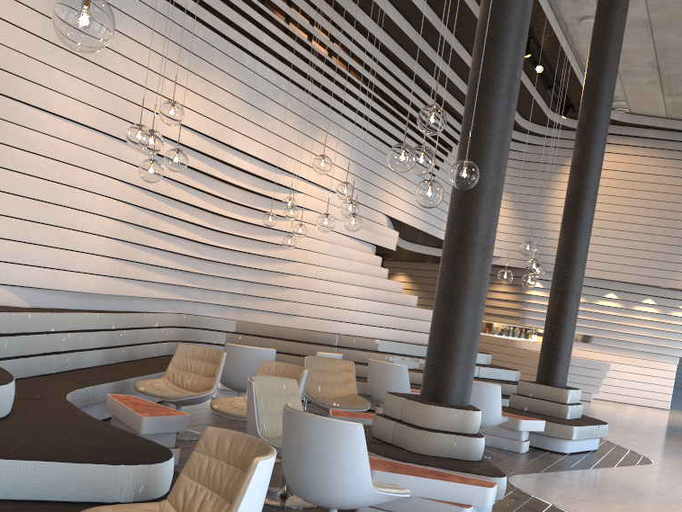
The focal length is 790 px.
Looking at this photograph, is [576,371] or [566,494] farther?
[576,371]

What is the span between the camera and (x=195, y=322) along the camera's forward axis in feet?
33.5

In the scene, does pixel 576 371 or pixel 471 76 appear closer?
pixel 471 76

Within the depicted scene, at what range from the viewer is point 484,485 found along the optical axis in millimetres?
4692

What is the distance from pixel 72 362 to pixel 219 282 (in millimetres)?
3429

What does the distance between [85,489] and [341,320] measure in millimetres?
8129

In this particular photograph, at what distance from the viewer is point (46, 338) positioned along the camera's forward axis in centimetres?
644

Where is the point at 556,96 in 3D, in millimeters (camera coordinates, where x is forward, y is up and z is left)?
(15330, 2954, -4035)

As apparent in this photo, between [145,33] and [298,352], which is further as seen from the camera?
[298,352]

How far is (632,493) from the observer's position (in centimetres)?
708

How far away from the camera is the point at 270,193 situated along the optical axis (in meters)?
10.1

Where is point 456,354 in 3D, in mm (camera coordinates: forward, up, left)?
(5742, -721, -842)

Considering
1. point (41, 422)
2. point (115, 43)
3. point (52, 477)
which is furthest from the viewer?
point (115, 43)

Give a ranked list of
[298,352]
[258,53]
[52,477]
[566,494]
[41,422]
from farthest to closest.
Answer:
1. [298,352]
2. [258,53]
3. [566,494]
4. [41,422]
5. [52,477]

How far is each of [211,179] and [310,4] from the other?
2.96 metres

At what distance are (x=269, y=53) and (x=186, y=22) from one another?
5.88 feet

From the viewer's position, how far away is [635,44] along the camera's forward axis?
1327 cm

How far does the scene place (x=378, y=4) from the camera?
11.2 meters

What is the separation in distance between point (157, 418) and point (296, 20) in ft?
20.5

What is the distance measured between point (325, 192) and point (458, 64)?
13.4 ft

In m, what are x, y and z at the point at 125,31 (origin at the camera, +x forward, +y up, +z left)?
(7.35, 1.99, 1.93)

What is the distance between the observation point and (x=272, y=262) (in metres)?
10.6

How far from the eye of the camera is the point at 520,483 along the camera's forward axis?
22.2 ft
